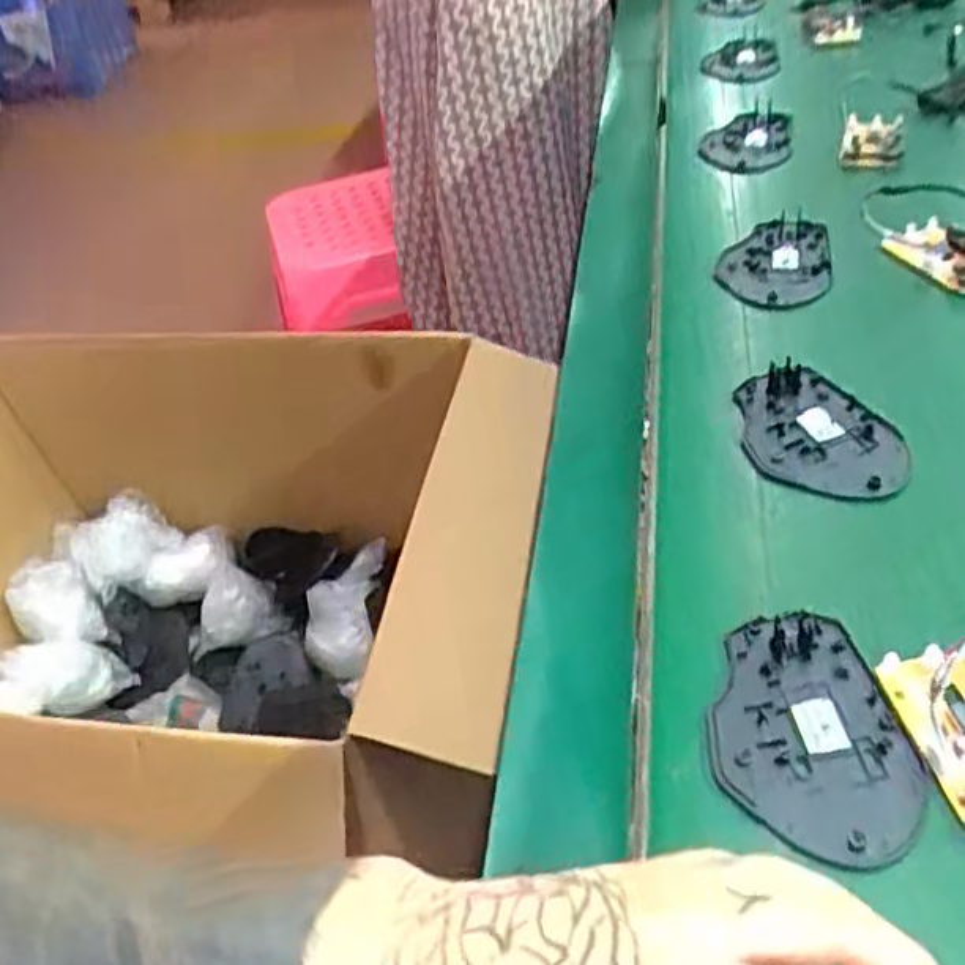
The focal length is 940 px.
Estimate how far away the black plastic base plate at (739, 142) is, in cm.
81.1
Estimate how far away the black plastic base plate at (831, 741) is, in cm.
36.7
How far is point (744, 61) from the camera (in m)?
0.974
